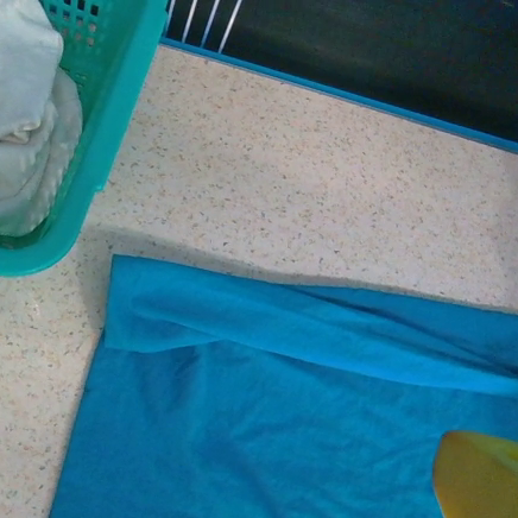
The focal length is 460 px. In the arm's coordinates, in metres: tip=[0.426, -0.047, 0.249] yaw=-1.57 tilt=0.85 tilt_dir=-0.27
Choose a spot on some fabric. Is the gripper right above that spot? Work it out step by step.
Fabric: at (261, 422)
Going straight down, the gripper lands at: (100, 450)
Gap right in the picture ≈ 0.115 m
Gap up in the picture ≈ 0.021 m
Picture right, in the arm's axes = (cos(yaw), sin(yaw)) = (cos(-1.57), sin(-1.57)) = (0.001, -1.000)
Picture up, in the arm's axes = (-sin(yaw), cos(yaw)) = (1.000, 0.001)
Move = gap right × picture right + gap up × picture up = 0.115 × (0.001, -1.000) + 0.021 × (1.000, 0.001) = (0.021, -0.115) m
Target = tip + move = (0.426, -0.047) + (0.021, -0.115) = (0.447, -0.162) m
Length of the move = √(0.021² + (-0.115)²) = 0.117 m
Lined up (within 0.02 m)? 0.117 ≥ 0.02, so no
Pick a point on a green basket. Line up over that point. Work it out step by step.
Green basket: at (112, 36)
Going straight down, the gripper lands at: (100, 450)
Gap right in the picture ≈ -0.019 m (measured parallel to the ground, though from here the point appears right of the landing spot)
Gap up in the picture ≈ 0.302 m
Picture right, in the arm's axes = (cos(yaw), sin(yaw)) = (cos(-1.57), sin(-1.57)) = (0.001, -1.000)
Picture up, in the arm's axes = (-sin(yaw), cos(yaw)) = (1.000, 0.001)
Move = gap right × picture right + gap up × picture up = -0.019 × (0.001, -1.000) + 0.302 × (1.000, 0.001) = (0.302, 0.019) m
Target = tip + move = (0.426, -0.047) + (0.302, 0.019) = (0.728, -0.028) m
Length of the move = √(0.302² + 0.019²) = 0.303 m
Already lined up (within 0.02 m)? 0.303 ≥ 0.02, so no
